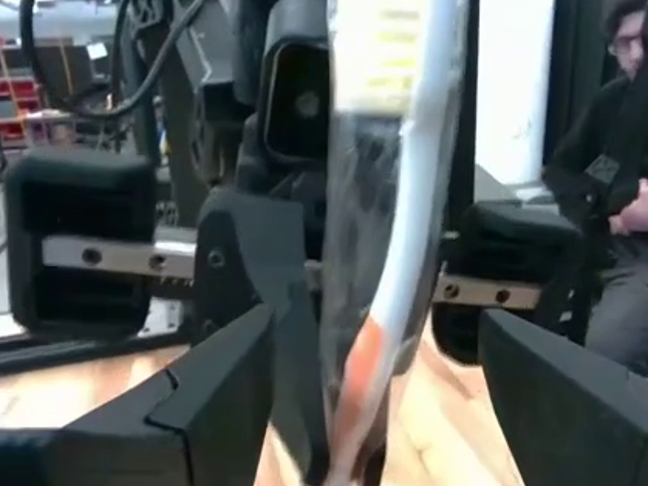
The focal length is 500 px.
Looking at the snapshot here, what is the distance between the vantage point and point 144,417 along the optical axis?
6.1cm

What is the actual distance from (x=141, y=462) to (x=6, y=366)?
2.225 ft

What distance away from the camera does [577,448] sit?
0.071 metres

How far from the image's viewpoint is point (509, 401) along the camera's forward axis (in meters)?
0.091

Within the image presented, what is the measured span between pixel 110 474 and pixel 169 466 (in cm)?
1.2

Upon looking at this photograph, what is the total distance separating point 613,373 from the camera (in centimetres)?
7.2

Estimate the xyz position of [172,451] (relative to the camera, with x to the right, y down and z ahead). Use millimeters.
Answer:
(-17, 23, 55)

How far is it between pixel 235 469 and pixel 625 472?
0.055 m

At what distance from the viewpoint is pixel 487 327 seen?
0.332ft

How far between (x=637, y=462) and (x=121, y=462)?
5.7 cm

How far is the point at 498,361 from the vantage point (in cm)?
9.5

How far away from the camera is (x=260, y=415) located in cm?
9.2

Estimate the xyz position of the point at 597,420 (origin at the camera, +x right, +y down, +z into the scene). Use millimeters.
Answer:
(36, 24, 66)

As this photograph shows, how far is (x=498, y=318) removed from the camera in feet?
0.324

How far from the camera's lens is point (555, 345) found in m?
0.083

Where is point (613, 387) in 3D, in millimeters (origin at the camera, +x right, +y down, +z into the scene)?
(40, 20, 68)
